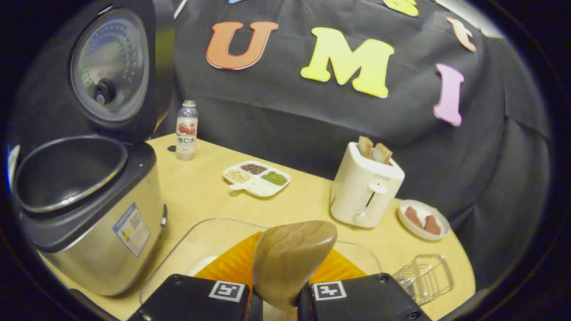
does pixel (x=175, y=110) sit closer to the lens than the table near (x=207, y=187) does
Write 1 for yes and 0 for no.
0
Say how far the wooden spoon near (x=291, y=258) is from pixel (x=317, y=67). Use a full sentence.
In the real scene, the wooden spoon near (x=291, y=258) and pixel (x=317, y=67) are separated by 75.4 cm, point to point.
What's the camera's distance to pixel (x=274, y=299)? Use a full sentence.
By my estimate, pixel (x=274, y=299) is 6.6 cm from the camera.
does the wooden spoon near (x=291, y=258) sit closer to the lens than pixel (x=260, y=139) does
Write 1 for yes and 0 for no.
1
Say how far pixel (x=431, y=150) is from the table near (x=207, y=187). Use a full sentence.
Taking depth into account, pixel (x=431, y=150) and the table near (x=207, y=187) are 83.6 cm apart.
